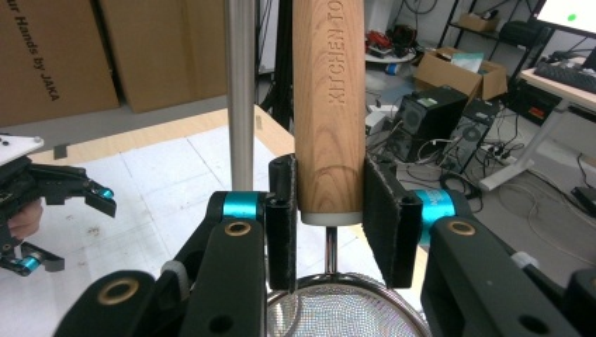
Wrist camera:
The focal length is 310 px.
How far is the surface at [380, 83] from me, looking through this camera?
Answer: 2639 mm
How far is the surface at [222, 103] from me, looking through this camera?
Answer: 2098 mm
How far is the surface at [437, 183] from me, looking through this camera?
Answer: 1665 mm
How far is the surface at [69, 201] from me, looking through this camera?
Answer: 488 mm
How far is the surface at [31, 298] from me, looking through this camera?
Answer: 370 mm
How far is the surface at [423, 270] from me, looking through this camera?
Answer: 449 mm
